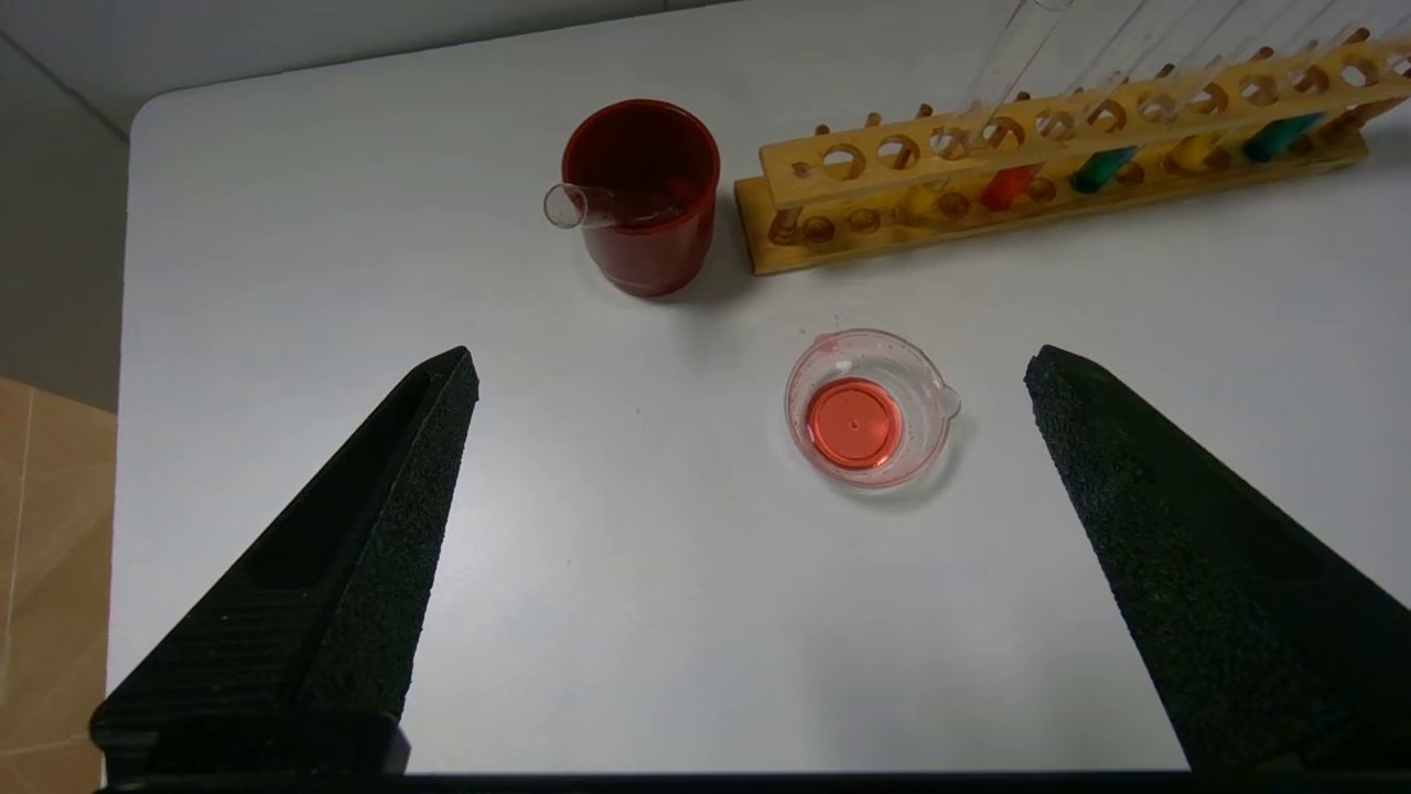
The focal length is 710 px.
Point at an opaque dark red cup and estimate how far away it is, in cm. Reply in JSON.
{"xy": [639, 152], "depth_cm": 41.3}
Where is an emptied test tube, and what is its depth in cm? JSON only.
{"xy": [1016, 62], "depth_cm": 31.0}
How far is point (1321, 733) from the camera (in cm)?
6.5
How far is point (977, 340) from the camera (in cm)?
44.0
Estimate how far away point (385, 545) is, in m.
0.08
